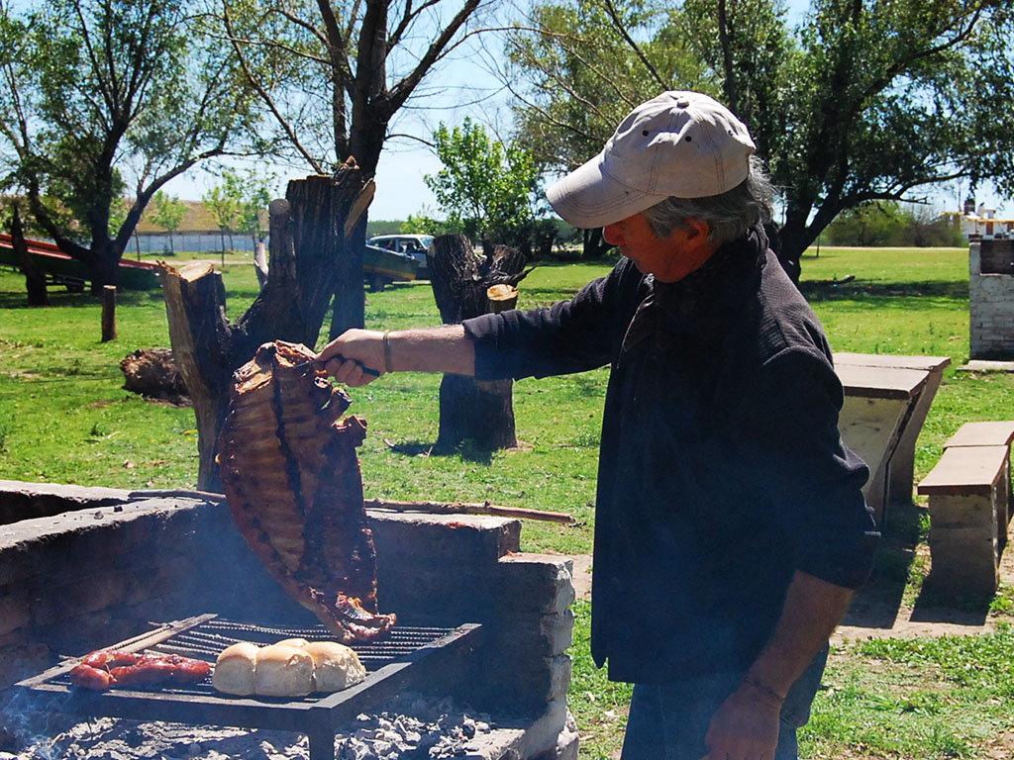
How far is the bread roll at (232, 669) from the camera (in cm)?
256.2
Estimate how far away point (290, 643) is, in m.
2.667
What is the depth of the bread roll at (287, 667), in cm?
252.1
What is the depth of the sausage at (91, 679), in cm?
255.3
